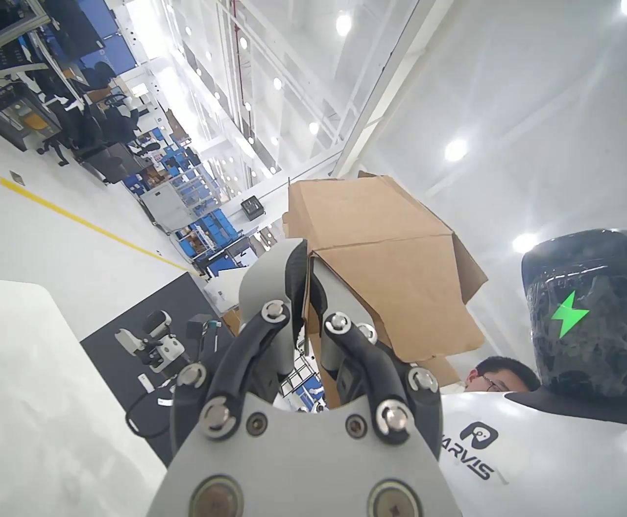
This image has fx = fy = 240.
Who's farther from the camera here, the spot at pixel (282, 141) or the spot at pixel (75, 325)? The spot at pixel (282, 141).
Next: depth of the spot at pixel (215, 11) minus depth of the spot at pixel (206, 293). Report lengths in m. 4.2 m.
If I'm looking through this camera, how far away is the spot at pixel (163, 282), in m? 3.5 m.
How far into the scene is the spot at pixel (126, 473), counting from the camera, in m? 0.4 m.
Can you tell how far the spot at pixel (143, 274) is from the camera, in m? 3.0 m.
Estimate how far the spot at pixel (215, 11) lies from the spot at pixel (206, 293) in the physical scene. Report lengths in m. 8.0 m.
